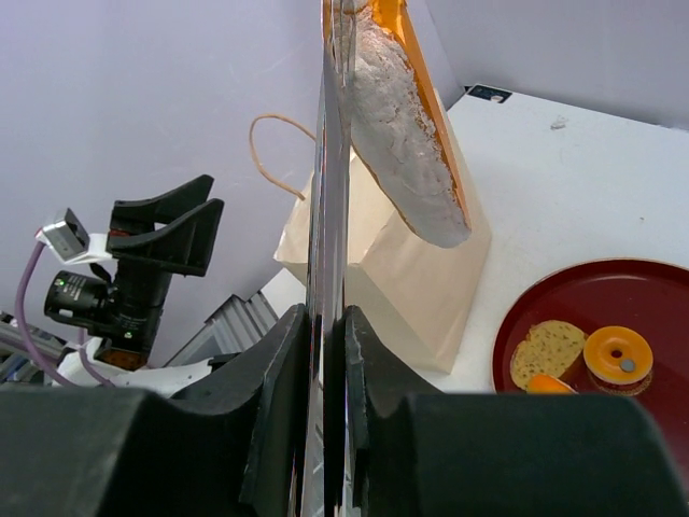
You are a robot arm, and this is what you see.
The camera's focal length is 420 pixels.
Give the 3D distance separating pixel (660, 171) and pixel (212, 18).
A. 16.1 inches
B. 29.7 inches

B

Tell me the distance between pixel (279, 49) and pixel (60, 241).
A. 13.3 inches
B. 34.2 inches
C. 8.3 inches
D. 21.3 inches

D

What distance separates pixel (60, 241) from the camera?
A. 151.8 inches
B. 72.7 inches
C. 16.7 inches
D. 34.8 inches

C

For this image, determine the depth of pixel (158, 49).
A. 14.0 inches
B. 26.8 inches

B

